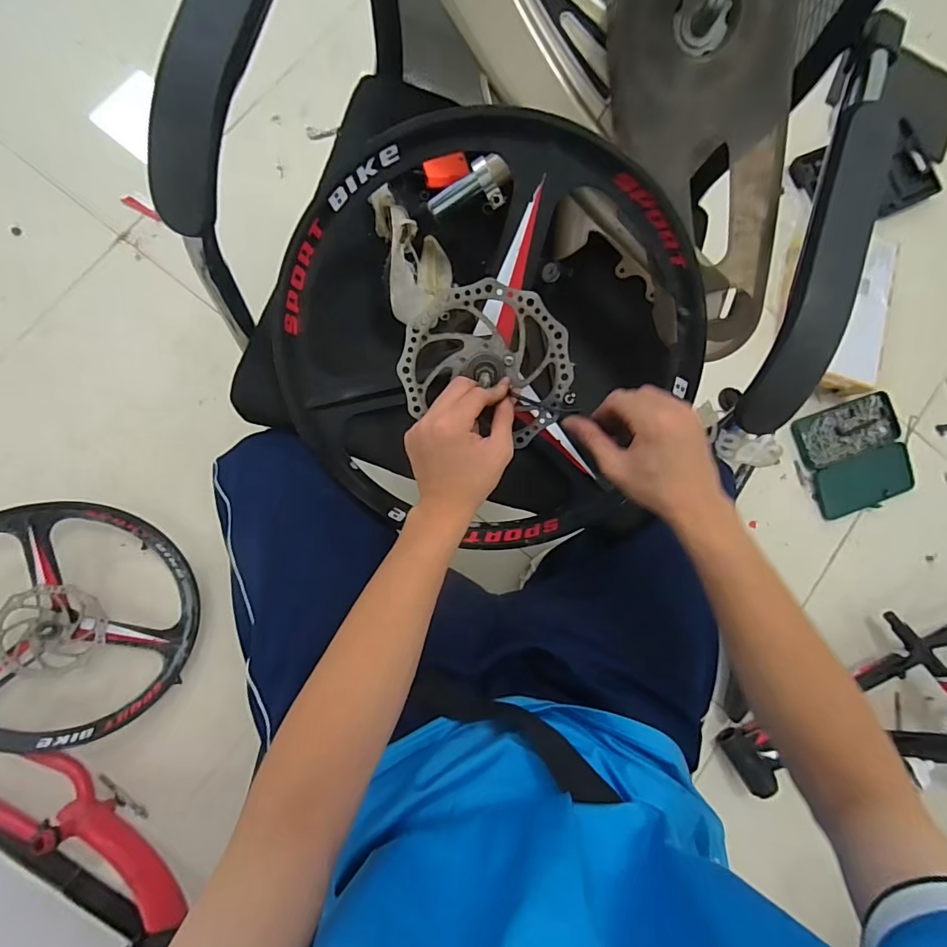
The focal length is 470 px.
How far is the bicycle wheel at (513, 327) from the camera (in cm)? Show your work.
Endpoints: (487, 107), (487, 550)
Real size ≈ 42.4 cm
Apparent size = 550 - 107 = 443 px
Depth = focal length * real size / apparent size = 470 * 42.4 / 443 = 45.0 cm
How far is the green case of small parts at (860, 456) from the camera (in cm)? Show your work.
Endpoints: (837, 404), (872, 508)
Real size ≈ 25.4 cm
Apparent size = sqrt((872 - 837)^2 + (508 - 404)^2) = 110 px
Depth = focal length * real size / apparent size = 470 * 25.4 / 110 = 108.5 cm
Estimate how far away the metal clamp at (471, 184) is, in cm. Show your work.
Endpoints: (434, 216), (501, 158)
Real size ≈ 9.0 cm
Apparent size = sqrt((501 - 434)^2 + (216 - 158)^2) = 89 px
Depth = focal length * real size / apparent size = 470 * 9.0 / 89 = 47.5 cm
